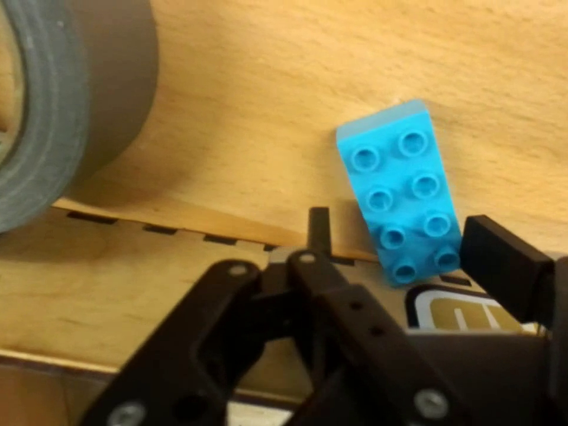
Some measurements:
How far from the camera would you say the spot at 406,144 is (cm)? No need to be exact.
Looks like 16 centimeters.
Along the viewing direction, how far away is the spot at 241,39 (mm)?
Looks like 170 millimeters.
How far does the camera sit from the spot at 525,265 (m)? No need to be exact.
About 0.12 meters from the camera.
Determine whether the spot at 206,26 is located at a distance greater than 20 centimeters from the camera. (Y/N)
N.
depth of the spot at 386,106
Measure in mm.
Maybe 172 millimeters.
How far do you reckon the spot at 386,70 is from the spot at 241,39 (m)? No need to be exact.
Looks like 0.06 meters.
